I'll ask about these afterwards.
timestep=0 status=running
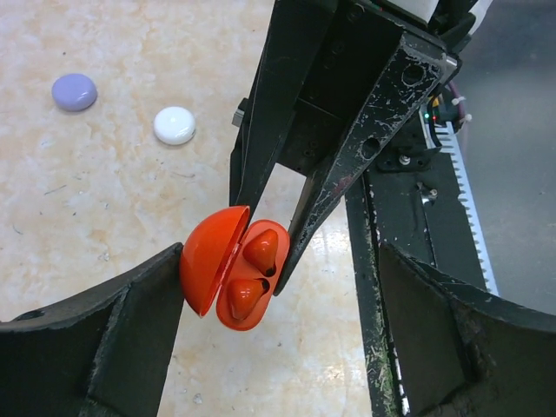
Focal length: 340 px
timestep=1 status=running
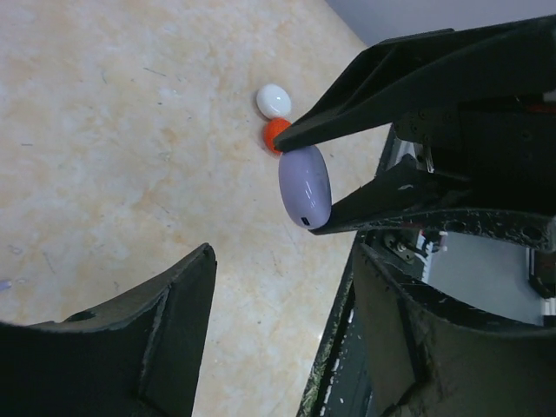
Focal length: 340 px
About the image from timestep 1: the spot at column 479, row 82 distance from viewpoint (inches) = 5
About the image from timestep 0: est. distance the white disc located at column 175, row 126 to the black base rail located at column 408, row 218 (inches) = 12
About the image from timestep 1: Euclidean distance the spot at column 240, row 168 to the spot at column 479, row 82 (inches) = 12
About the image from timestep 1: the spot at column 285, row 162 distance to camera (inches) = 7
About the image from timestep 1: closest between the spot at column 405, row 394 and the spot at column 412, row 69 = spot at column 405, row 394
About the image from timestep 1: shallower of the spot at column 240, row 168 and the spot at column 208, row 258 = spot at column 208, row 258
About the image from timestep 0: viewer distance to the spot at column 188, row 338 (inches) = 13
